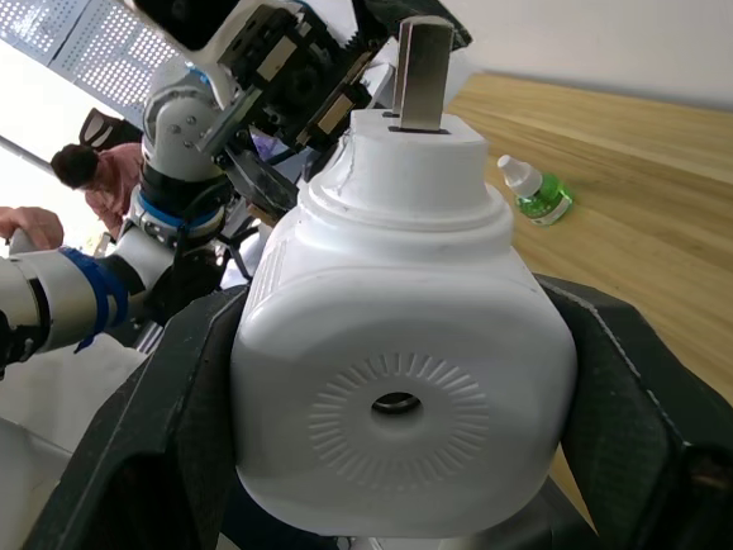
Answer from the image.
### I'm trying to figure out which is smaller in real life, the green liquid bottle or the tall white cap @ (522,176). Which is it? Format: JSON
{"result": "tall white cap"}

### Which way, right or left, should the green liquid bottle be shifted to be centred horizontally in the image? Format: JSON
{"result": "left"}

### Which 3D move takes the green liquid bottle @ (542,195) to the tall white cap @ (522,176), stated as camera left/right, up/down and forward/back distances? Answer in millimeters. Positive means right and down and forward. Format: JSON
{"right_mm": -20, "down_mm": -16, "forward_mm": -5}

